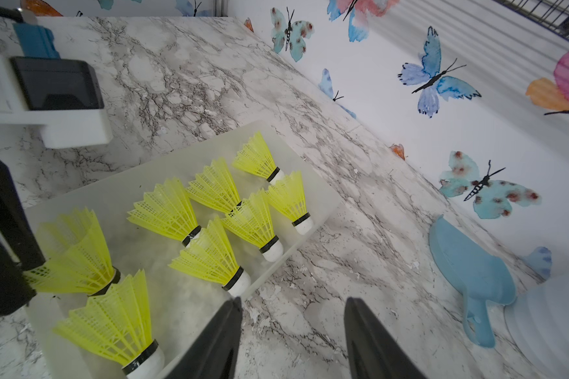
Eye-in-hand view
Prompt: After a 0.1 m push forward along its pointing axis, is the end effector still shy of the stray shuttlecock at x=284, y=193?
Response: Yes

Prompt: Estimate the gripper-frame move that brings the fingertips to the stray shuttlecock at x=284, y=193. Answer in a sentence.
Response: The fingertips will meet the stray shuttlecock at x=284, y=193 after a gripper-frame move of 0.005 m to the left, 0.042 m down and 0.185 m forward.

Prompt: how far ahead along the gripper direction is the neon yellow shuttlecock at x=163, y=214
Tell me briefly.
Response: The neon yellow shuttlecock at x=163, y=214: 0.113 m.

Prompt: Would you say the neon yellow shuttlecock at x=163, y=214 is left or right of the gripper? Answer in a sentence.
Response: The answer is left.

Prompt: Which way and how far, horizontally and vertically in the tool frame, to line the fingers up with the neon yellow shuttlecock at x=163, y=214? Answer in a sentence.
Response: You'd move 0.120 m to the left and 0.025 m down.

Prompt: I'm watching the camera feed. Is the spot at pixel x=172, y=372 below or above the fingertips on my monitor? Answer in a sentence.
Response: In the image, the spot at pixel x=172, y=372 is below the fingertips.

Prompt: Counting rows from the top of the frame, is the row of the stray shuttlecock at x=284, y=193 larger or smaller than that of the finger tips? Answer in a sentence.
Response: The row number is smaller for the stray shuttlecock at x=284, y=193.

